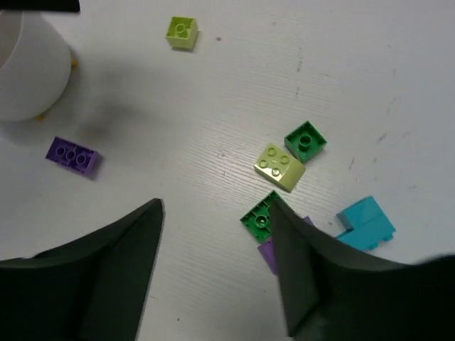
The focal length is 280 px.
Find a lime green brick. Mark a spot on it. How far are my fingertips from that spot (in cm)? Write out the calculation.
Where the fingertips would meet: at (215, 205), depth ≈ 14.9 cm
Lime green brick: at (182, 32), depth ≈ 34.9 cm
Forward = object depth - fingertip depth = 34.9 - 14.9 = 20.0 cm
Right of the fingertips ≈ -5.1 cm
Down from the fingertips ≈ -19.6 cm
Distance = √(forward² + right² + down²) = √(20.0² + (-5.1)² + (-19.6)²) = 28.5 cm
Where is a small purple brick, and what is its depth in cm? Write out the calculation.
Location: (65, 153)
Edges: (67, 167), (76, 144)
Size in pixels = √((76 - 67)² + (167 - 144)²) = 25 px
Real size ≈ 3.1 cm
Depth = focal length · real size / size in pixels = 280 · 3.1 / 25 = 34.7 cm
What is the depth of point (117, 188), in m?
0.34
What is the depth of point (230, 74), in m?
0.35
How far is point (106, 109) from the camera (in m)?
0.37
